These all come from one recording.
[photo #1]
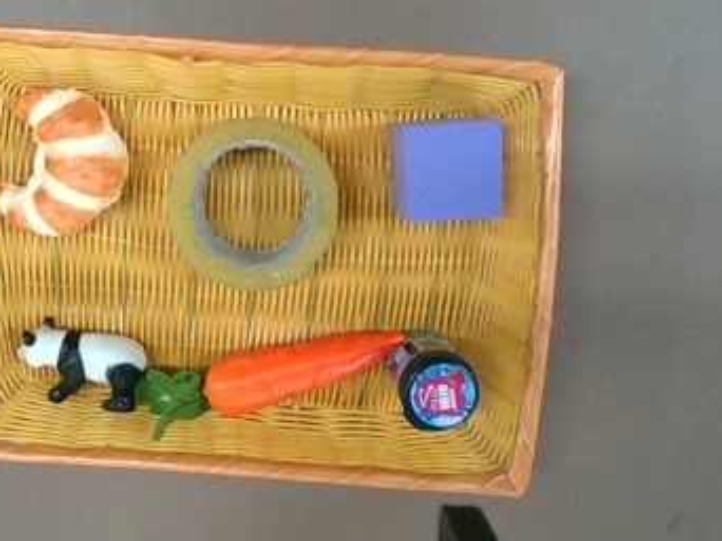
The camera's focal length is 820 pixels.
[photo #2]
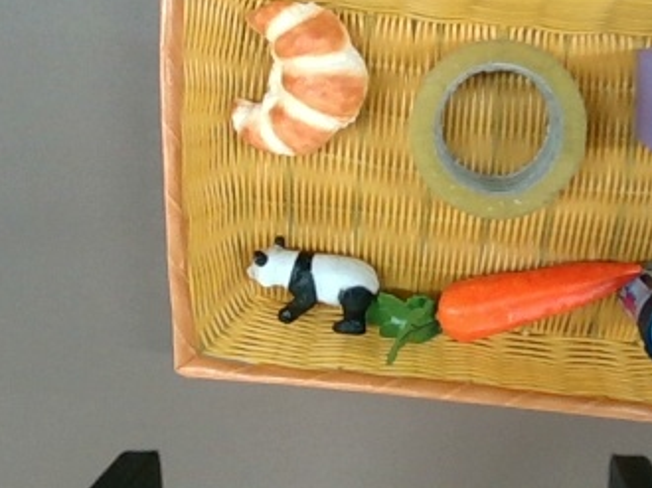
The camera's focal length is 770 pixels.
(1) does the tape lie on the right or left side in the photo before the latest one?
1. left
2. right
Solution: 1
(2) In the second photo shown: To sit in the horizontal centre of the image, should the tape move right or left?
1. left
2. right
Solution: 1
